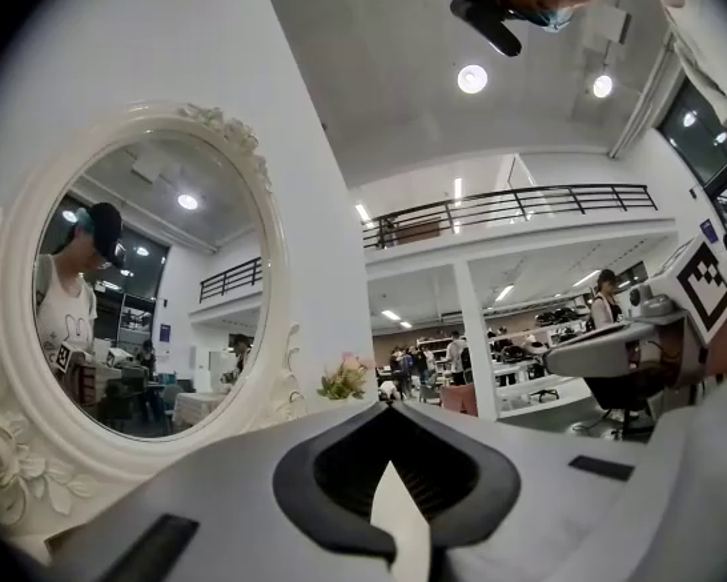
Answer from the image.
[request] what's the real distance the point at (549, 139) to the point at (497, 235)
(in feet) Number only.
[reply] 11.3
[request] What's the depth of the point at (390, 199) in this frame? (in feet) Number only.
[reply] 16.0
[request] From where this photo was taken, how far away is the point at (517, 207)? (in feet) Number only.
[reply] 10.2
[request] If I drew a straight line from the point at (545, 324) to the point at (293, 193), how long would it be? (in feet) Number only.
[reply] 12.4
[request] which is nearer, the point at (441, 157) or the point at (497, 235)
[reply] point at (497, 235)
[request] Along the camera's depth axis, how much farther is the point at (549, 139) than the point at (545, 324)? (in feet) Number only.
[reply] 1.4
